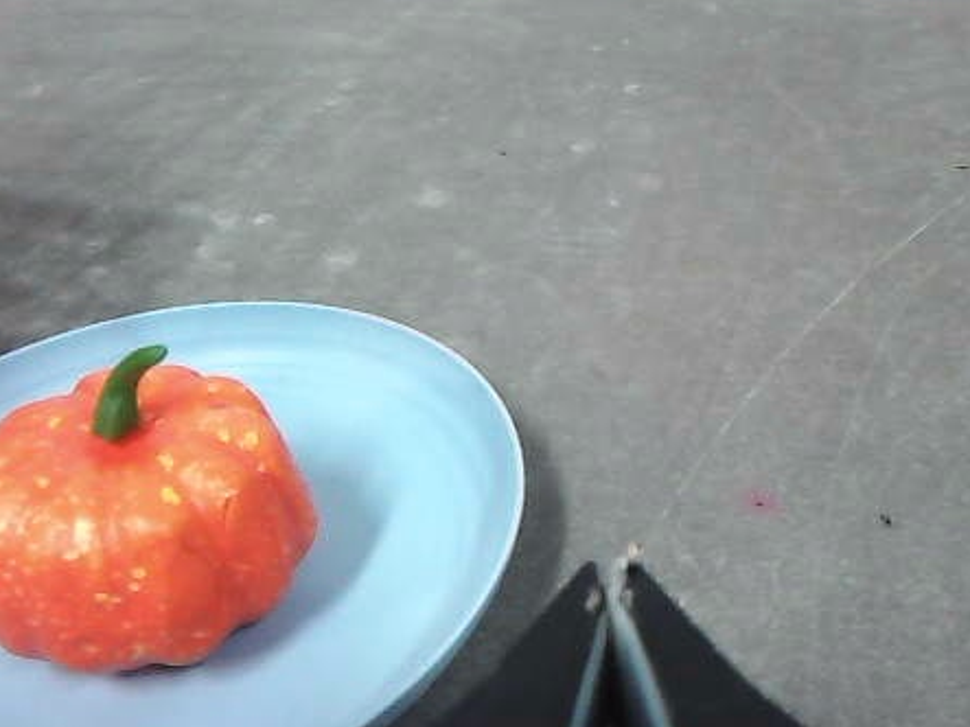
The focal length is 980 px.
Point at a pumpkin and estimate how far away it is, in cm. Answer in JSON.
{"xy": [139, 515], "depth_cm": 22.0}
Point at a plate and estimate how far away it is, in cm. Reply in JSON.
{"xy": [406, 445], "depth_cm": 31.0}
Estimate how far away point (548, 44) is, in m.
0.617
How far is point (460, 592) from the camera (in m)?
0.261
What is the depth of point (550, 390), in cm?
34.1
